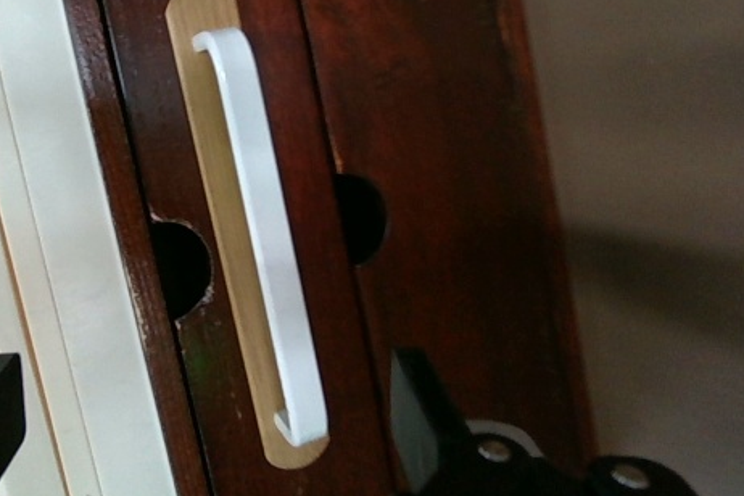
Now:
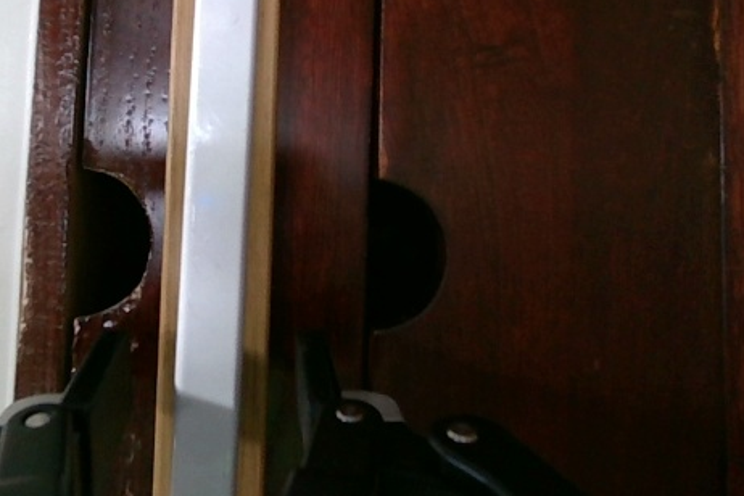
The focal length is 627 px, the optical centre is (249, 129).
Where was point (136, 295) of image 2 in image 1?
[209, 292]
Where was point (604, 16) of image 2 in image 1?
[443, 35]
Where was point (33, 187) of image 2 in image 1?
[123, 244]
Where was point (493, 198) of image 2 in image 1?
[405, 164]
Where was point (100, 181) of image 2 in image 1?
[162, 226]
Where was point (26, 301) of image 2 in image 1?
[142, 320]
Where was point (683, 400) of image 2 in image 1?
[523, 245]
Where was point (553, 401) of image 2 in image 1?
[460, 270]
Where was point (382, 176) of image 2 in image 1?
[340, 172]
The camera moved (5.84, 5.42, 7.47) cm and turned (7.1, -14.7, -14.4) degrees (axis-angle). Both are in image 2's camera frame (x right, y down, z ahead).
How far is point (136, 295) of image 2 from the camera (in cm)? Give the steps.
In image 1: (209, 292)
Lens distortion: small
Without the rotation = (209, 292) rotated by (-7.1, 14.7, 14.4) degrees = (320, 384)
Shift in x = 320 - 136 = 184 px
Pixels from centre = 320 - 249 = 71 px
Depth = (focal length * move right - pixels from centre * move ahead) / shift = (627 * 5.84 - 71 * 7.47) / 184 = (3661.68 - 530.37) / 184 = 3131.31 / 184 = 17.0 cm
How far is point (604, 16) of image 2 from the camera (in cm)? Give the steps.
In image 1: (443, 35)
Lens distortion: small
Without the rotation = (443, 35) rotated by (-7.1, 14.7, 14.4) degrees = (646, 185)
Shift in y = 185 - 16 = 169 px
Pixels from centre = 185 - 129 = 56 px
Depth = (focal length * move down - pixels from centre * move ahead) / shift = (627 * 5.42 - 56 * 7.47) / 169 = (3398.34 - 418.32) / 169 = 2980.02 / 169 = 17.6 cm
